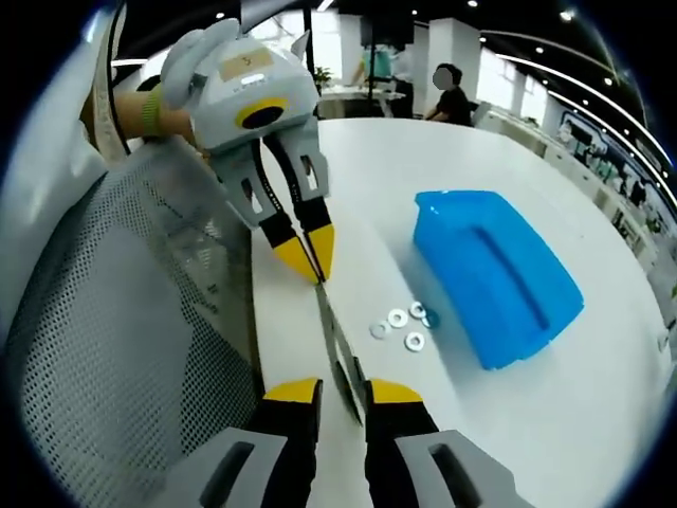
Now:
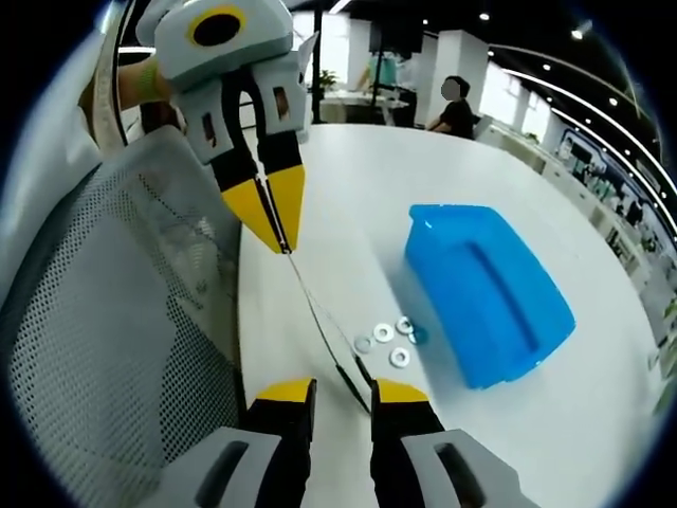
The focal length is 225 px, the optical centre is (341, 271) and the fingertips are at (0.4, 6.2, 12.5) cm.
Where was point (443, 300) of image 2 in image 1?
[454, 282]
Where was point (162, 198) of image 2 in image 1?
[168, 202]
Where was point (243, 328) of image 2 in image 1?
[260, 329]
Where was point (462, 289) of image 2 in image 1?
[471, 269]
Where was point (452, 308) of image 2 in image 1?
[462, 290]
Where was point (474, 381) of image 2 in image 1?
[487, 362]
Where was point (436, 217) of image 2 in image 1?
[441, 203]
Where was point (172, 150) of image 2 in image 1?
[176, 157]
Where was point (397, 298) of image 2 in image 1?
[408, 284]
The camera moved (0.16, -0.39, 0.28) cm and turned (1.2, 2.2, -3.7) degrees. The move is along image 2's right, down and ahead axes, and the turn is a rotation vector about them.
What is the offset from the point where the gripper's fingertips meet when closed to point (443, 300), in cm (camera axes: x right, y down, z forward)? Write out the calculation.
In image 1: (454, 282)
Lens distortion: small
With the camera's turn undone = (454, 282) rotated by (-1.2, -2.2, 3.7) degrees = (442, 293)
Parallax in y = 293 - 300 = -7 px, too small to triangulate
Depth ≈ 16.8 cm
Right of the camera ≈ 8.3 cm
Down from the camera ≈ 2.3 cm
Offset = (right, down, depth) - fingertips = (8.3, 2.3, 16.8) - (0.4, 6.2, 12.5) = (7.9, -3.9, 4.3) cm
Between the fingers? no
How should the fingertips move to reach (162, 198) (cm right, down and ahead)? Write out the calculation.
In image 1: (168, 202)
Lens distortion: too large to triangulate
Depth ≈ 15.3 cm
Right of the camera ≈ -16.8 cm
Down from the camera ≈ -6.9 cm
Offset = (right, down, depth) - fingertips = (-16.8, -6.9, 15.3) - (0.4, 6.2, 12.5) = (-17.2, -13.1, 2.8) cm
Between the fingers? no
